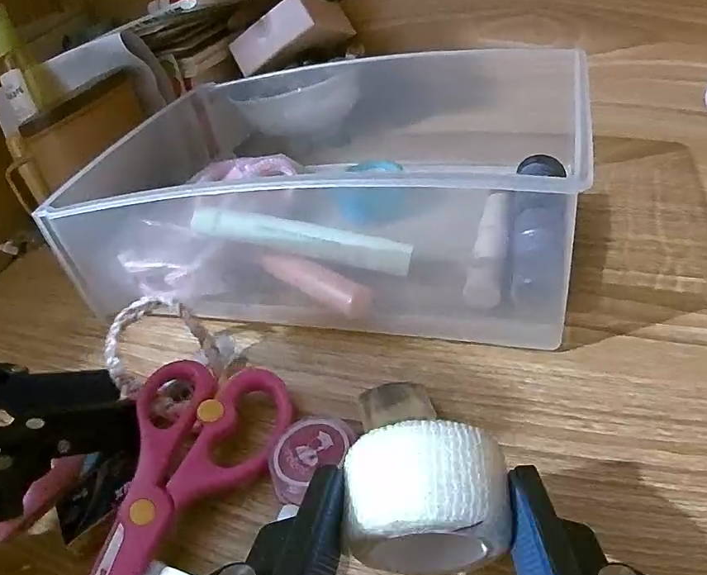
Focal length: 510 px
Say the depth of point [641, 350]. [centimetres]
Answer: 16.8
what is distance of the white bandage roll at pixel [424, 498] to the camera
[centimetres]
Answer: 9.4
Find the depth of point [313, 400]. [centimetres]
Answer: 19.1
Can you measure point [313, 400] to the white bandage roll at pixel [424, 498] (centimetres)?
Answer: 10.1
How far into the scene is point [58, 400], counting from the camera (centimetres)?
Answer: 18.7
